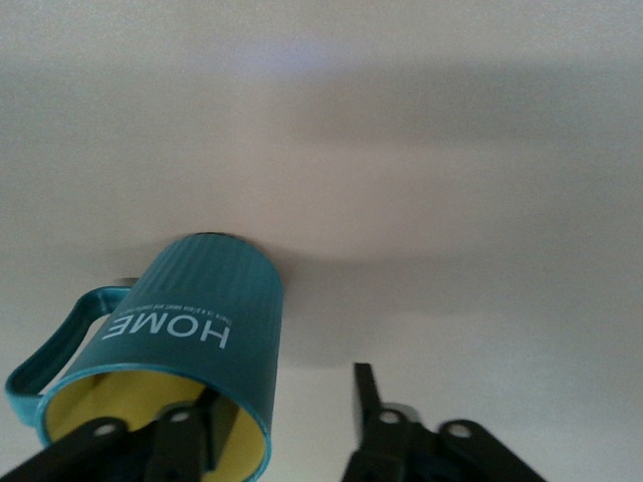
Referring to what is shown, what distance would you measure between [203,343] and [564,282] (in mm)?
197

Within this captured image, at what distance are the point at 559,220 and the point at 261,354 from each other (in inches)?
6.42

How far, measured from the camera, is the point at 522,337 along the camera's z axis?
0.785ft

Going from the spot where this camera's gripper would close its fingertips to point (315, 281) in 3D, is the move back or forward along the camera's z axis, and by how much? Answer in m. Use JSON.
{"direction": "forward", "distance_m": 0.054}

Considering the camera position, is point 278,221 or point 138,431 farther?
point 278,221

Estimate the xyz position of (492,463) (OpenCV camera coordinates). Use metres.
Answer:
(0.041, 0.054, 0.094)

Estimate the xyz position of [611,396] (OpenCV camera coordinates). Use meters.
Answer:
(0.199, 0.106, 0.267)

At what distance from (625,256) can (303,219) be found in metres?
0.18

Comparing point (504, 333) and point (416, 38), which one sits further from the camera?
point (504, 333)

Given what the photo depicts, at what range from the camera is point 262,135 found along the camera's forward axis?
0.582 feet

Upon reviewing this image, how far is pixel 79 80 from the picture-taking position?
0.542 ft

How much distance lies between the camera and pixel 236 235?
204mm

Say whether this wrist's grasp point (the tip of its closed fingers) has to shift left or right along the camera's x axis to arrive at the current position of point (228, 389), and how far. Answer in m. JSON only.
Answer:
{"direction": "left", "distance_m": 0.020}

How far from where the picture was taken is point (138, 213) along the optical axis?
197 mm

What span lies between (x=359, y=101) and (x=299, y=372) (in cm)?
17.0

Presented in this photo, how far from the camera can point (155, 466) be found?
3.46 inches

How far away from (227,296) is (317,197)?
0.215 ft

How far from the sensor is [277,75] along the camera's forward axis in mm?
165

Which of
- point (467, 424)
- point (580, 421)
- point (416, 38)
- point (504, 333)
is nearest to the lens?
point (467, 424)

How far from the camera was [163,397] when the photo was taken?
0.627 ft

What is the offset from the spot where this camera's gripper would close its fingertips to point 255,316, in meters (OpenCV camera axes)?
(-0.019, -0.028, 0.004)

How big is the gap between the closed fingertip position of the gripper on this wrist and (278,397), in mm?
111

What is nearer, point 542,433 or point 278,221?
point 278,221

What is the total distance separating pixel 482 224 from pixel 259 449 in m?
0.15

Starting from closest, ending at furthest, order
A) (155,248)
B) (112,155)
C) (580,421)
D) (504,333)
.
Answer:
(112,155) → (155,248) → (504,333) → (580,421)

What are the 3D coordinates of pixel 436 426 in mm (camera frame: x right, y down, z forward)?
(82, 133, 280)

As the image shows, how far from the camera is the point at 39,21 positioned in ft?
0.51
